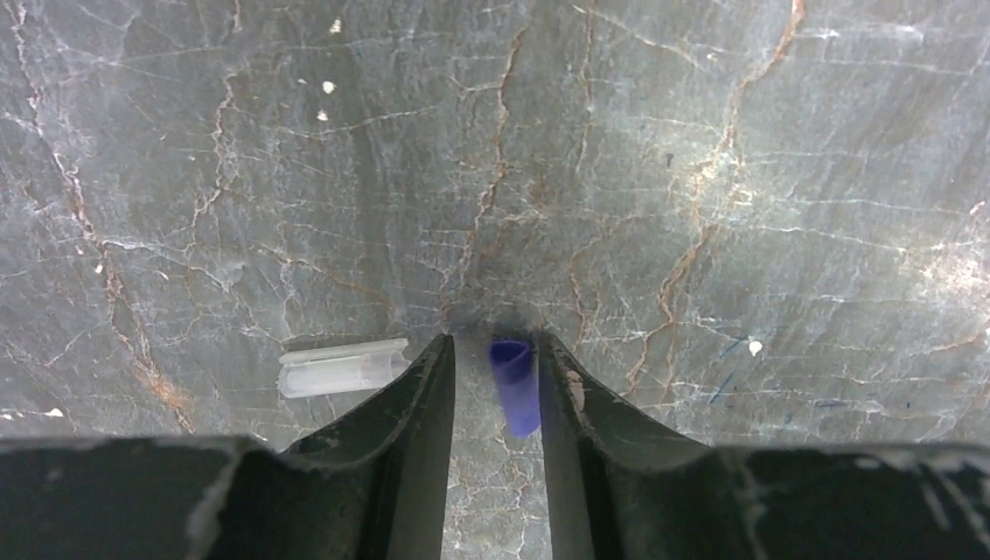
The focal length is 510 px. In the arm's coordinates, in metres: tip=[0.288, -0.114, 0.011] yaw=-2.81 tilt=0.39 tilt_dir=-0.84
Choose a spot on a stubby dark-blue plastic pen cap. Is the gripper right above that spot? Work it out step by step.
Stubby dark-blue plastic pen cap: at (510, 352)
Going straight down, the gripper lands at: (497, 341)
Error right in the picture ≈ 0.004 m
Error up in the picture ≈ -0.003 m
Picture right, in the arm's axes = (cos(yaw), sin(yaw)) = (cos(-2.81), sin(-2.81)) = (-0.946, -0.326)
Picture up, in the arm's axes = (-sin(yaw), cos(yaw)) = (0.326, -0.946)
Move = error right · picture right + error up · picture up = 0.004 · (-0.946, -0.326) + (-0.003) · (0.326, -0.946) = (-0.005, 0.002) m
New position = tip + move = (0.288, -0.114) + (-0.005, 0.002) = (0.283, -0.112) m
Length of the move = √((-0.005)² + 0.002²) = 0.005 m
Lined up (within 0.02 m)? 0.005 < 0.02, so yes
